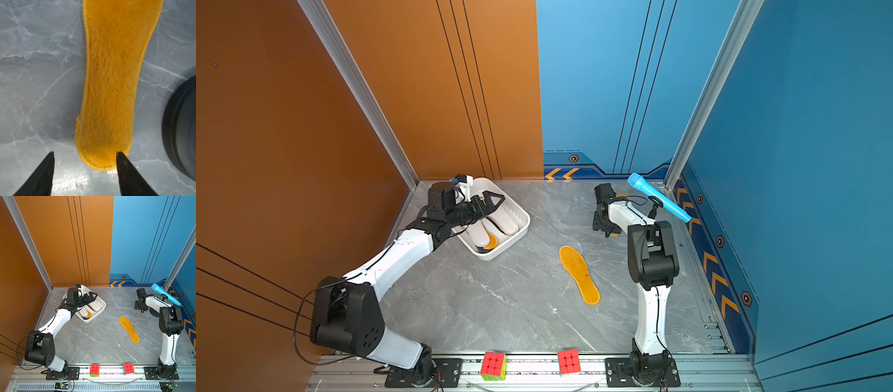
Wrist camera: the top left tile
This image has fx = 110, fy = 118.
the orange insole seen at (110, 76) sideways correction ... 2.3 cm right.
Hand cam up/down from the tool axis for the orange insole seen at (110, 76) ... Up.
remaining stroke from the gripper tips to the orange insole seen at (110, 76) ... 4.1 cm.
